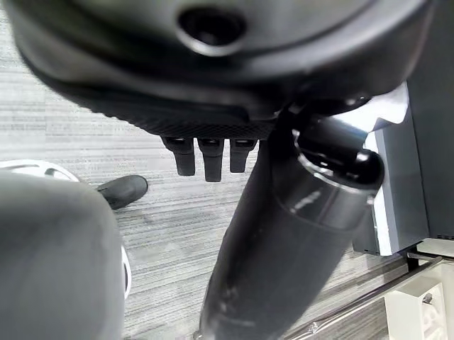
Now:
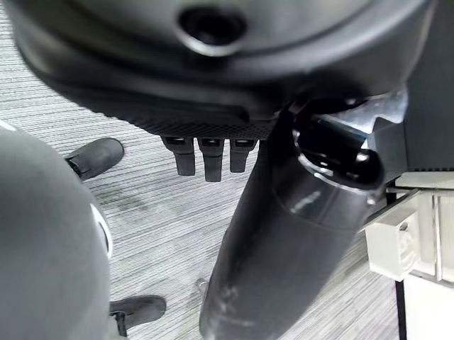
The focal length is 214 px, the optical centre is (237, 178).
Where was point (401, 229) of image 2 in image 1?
[424, 300]
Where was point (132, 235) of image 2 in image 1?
[137, 272]
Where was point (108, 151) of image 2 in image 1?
[133, 187]
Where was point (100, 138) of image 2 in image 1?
[128, 175]
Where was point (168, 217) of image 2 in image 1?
[176, 256]
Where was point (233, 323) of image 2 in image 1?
moved
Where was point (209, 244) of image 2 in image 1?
hidden
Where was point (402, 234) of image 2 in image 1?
[426, 307]
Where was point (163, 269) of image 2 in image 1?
[162, 313]
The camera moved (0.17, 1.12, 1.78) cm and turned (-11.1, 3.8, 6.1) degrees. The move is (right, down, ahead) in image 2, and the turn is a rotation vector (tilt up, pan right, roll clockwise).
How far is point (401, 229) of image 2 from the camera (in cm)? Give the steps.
Same point in image 1: (424, 300)
Lens distortion: small
Without the rotation = (424, 300) rotated by (11.1, -3.8, -6.1) degrees = (396, 229)
Parallax in x = 396 − 401 = -5 px, too small to triangulate
Depth by eye ≈ 94.3 cm
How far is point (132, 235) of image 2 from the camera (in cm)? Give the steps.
Same point in image 1: (137, 272)
Lens distortion: small
Without the rotation = (137, 272) rotated by (11.1, -3.8, -6.1) degrees = (135, 238)
Parallax in x = 135 − 132 = 3 px, too small to triangulate
Depth by eye ≈ 54.1 cm
